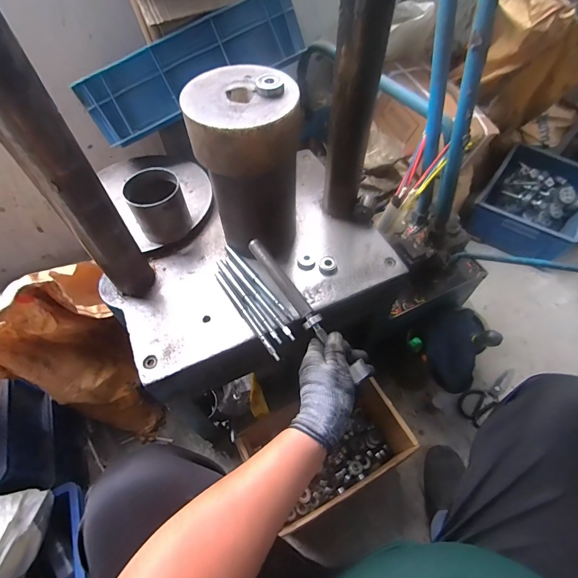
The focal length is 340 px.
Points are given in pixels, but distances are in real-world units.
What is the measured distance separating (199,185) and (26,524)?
2.145 feet

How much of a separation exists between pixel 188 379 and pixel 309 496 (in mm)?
359

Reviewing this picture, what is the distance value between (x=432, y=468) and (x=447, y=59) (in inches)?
31.90

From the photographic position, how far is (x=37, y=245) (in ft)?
3.528

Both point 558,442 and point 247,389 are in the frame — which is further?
point 247,389

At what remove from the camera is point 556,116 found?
121.7cm

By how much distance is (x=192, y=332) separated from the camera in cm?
53.1

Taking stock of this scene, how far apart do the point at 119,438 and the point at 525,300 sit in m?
1.172

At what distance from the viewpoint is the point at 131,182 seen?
55.1cm

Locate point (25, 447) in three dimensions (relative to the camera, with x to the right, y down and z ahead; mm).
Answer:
(-488, 295, 637)

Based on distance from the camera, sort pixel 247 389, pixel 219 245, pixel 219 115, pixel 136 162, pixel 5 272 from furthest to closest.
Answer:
pixel 5 272 → pixel 247 389 → pixel 136 162 → pixel 219 245 → pixel 219 115

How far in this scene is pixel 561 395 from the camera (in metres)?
0.438

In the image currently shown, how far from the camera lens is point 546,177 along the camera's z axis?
1126 millimetres

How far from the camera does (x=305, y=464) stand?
0.375 meters

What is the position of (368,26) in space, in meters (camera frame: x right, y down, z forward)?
(0.094, -0.310, 0.405)

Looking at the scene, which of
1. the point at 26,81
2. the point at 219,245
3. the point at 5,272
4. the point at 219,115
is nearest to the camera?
the point at 26,81

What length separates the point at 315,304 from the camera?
55.7 centimetres

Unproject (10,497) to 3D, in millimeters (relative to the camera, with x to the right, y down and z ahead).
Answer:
(-464, 346, 572)

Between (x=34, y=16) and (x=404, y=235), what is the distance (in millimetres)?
871

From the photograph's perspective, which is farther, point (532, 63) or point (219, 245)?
point (532, 63)

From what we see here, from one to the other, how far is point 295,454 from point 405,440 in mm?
374

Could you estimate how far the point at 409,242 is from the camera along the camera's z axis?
727 millimetres

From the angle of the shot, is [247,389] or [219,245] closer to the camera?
[219,245]
